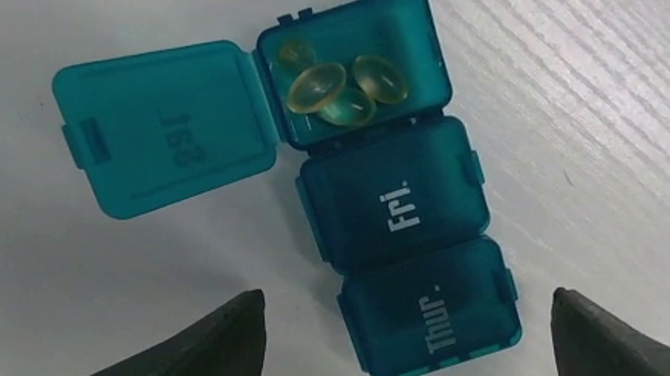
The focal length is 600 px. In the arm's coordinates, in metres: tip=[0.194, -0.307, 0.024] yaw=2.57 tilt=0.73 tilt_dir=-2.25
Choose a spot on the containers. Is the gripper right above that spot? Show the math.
Containers: pixel (389, 205)
Where the gripper would land: (409, 307)
Offset right in the image: about -0.005 m
Offset up in the image: about 0.026 m
Image right, in the arm's axes = (cos(yaw), sin(yaw)) = (cos(2.57), sin(2.57)) = (-0.841, 0.541)
Image up, in the arm's axes = (-sin(yaw), cos(yaw)) = (-0.541, -0.841)
Move = offset right * image right + offset up * image up = -0.005 * (-0.841, 0.541) + 0.026 * (-0.541, -0.841) = (-0.010, -0.025) m
Target = tip + move = (0.194, -0.307) + (-0.010, -0.025) = (0.184, -0.332) m
Distance to move = sqrt((-0.010)^2 + (-0.025)^2) = 0.027 m
Lined up (within 0.02 m)? 0.027 >= 0.02, so no
